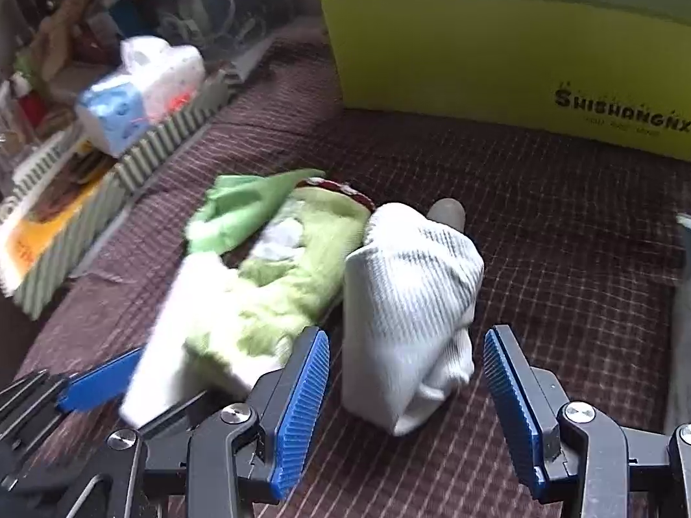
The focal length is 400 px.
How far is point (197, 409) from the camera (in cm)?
13.9
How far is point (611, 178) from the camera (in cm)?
22.0
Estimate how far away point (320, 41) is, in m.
0.385
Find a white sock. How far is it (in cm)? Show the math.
Pixel: (412, 280)
Endpoints: (398, 435), (419, 213)
Size in the image = √((419 - 398)² + (435 - 213)²) = 223 px
Physical size ≈ 8.8 cm
Distance from the camera = focal length · physical size / size in the image = 400 · 8.8 / 223 = 15.8 cm
